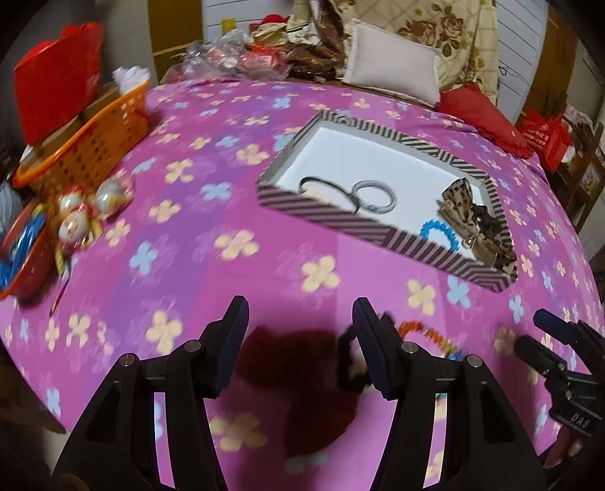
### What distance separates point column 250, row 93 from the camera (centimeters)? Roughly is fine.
50

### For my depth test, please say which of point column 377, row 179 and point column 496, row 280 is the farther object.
point column 377, row 179

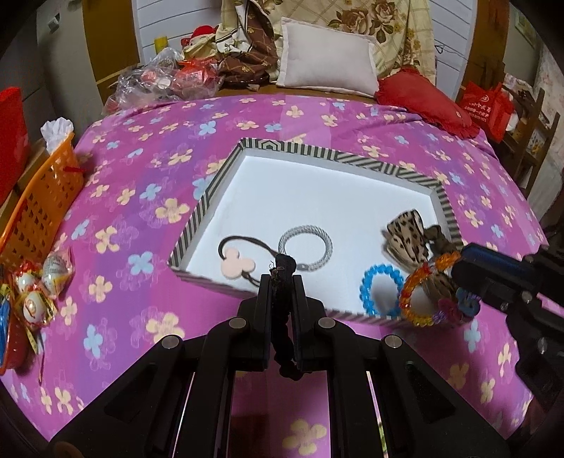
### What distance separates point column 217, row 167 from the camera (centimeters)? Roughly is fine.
33

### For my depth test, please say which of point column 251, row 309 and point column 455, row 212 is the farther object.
point column 455, row 212

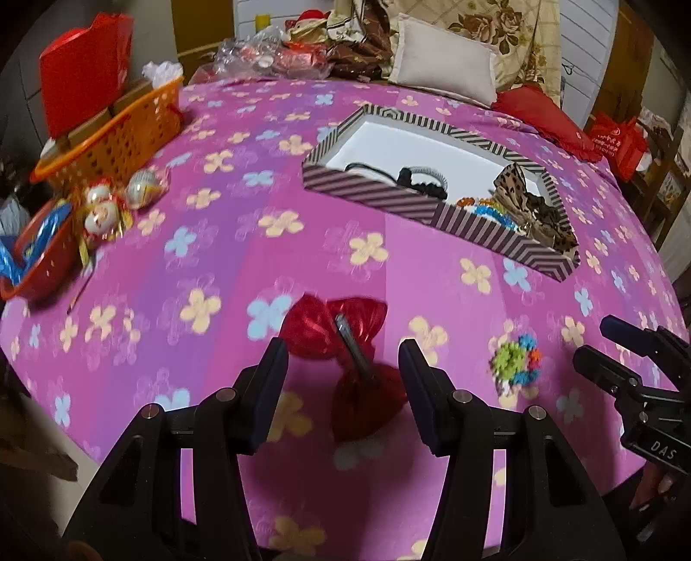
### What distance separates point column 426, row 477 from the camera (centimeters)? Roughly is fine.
14

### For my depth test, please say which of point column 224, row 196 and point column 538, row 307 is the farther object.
point column 224, row 196

